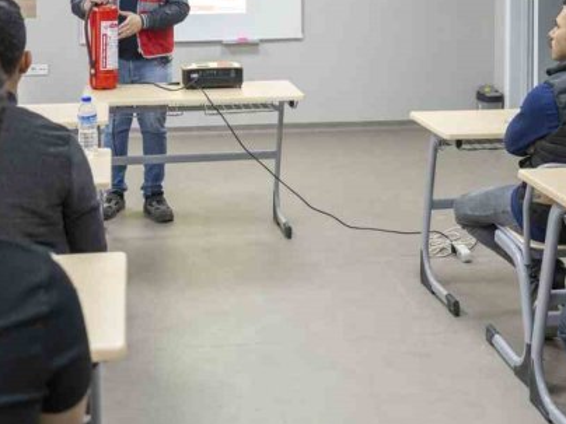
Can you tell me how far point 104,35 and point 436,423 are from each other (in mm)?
2562

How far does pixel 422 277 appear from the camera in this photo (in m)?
4.51

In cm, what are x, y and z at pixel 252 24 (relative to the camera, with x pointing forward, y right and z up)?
(840, -23, 144)

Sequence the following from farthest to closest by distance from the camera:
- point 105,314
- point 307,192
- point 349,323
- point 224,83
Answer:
point 307,192 > point 224,83 > point 349,323 > point 105,314

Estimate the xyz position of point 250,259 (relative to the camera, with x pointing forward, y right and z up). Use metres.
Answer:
(4.95, -0.14, -0.21)

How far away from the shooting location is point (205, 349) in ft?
12.7

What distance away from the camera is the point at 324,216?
575cm

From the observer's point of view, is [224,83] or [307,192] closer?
[224,83]

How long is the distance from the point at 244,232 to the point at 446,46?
3860mm

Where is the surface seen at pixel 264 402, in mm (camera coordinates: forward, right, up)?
(3397, -55, -578)

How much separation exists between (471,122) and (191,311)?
1.30 m

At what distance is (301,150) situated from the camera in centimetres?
778

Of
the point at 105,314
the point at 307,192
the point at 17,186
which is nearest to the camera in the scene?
the point at 105,314

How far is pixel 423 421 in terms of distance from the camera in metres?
3.21

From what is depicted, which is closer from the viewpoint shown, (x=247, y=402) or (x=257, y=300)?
(x=247, y=402)

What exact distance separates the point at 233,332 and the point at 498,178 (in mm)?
3127

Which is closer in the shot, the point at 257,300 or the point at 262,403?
the point at 262,403

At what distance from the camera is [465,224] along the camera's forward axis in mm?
3913

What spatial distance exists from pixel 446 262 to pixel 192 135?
3.95m

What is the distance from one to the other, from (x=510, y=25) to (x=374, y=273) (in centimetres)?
426

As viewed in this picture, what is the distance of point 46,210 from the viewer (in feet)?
7.88

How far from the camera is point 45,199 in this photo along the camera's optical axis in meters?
2.38

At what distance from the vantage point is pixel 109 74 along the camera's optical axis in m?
5.00
